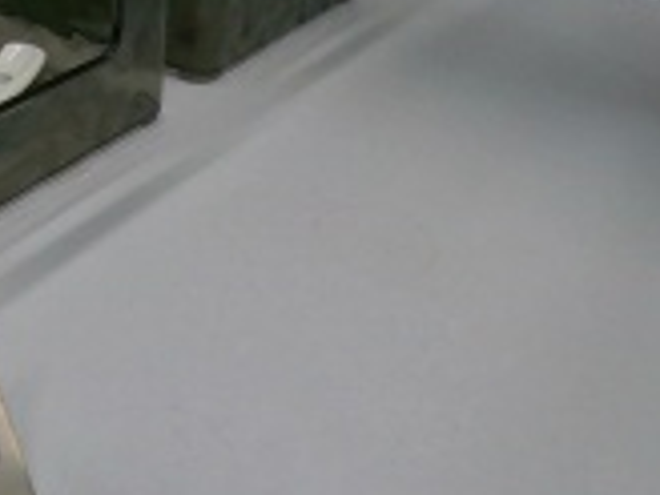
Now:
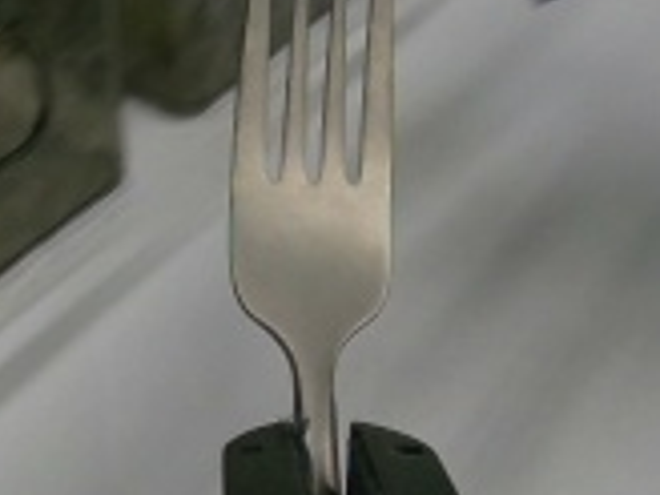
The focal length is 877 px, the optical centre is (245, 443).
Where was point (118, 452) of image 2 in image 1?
[184, 282]
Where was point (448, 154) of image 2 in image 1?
[413, 118]
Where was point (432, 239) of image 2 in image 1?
[409, 168]
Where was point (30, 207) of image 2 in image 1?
[95, 115]
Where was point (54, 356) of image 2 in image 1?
[121, 222]
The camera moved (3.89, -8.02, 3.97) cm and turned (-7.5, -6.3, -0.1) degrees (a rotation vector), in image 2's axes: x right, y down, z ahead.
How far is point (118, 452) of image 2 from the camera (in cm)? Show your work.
In image 1: (184, 282)
Lens distortion: small
With the camera's turn undone = (184, 282) rotated by (7.5, 6.3, 0.1) degrees = (281, 160)
Shift in y = 160 − 452 = -292 px
Pixels from centre = 160 − 443 = -283 px
Depth = (focal length × move down − pixels from centre × move ahead) ÷ shift = (877 × (-8.02) − (-283) × 3.97) ÷ (-292) = (-7033.54 − (-1123.51)) ÷ (-292) = -5910.03 ÷ (-292) = 20.2 cm
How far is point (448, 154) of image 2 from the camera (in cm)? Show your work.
In image 1: (413, 118)
Lens distortion: small
With the camera's turn undone = (413, 118) rotated by (7.5, 6.3, 0.1) degrees = (530, -32)
Shift in y = -32 − 154 = -186 px
Pixels from centre = -32 − 443 = -475 px
Depth = (focal length × move down − pixels from centre × move ahead) ÷ shift = (877 × (-8.02) − (-475) × 3.97) ÷ (-186) = (-7033.54 − (-1885.75)) ÷ (-186) = -5147.79 ÷ (-186) = 27.7 cm
